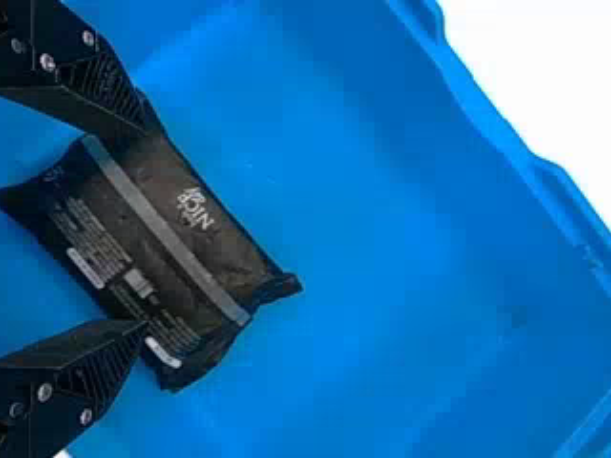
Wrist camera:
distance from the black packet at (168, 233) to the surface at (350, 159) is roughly 11.5cm
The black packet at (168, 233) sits 20.2cm from the camera.
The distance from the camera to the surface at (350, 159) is 25.1cm.
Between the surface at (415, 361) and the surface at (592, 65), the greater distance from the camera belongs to the surface at (592, 65).
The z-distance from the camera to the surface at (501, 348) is 26.4cm.
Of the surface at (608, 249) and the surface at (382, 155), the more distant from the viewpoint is the surface at (382, 155).
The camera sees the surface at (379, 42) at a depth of 20.9cm.
